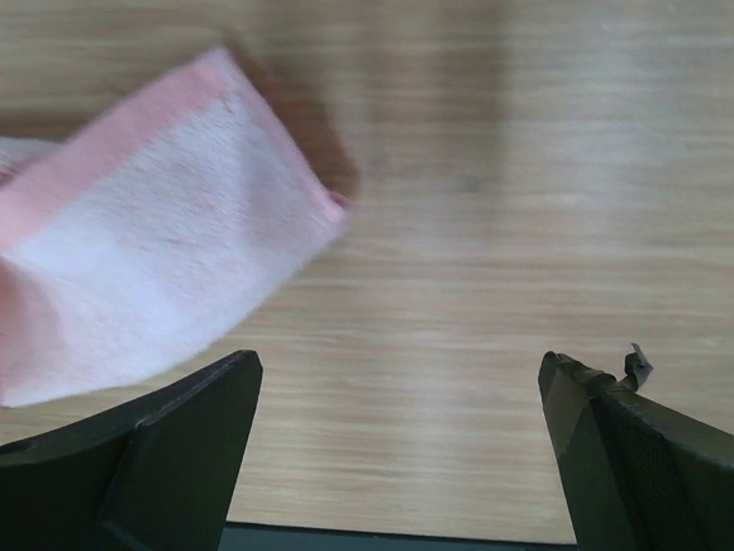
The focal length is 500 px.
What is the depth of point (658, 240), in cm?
20.1
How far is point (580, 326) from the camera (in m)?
0.228
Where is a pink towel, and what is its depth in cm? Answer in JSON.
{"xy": [149, 229], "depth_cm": 18.1}
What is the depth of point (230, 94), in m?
0.173
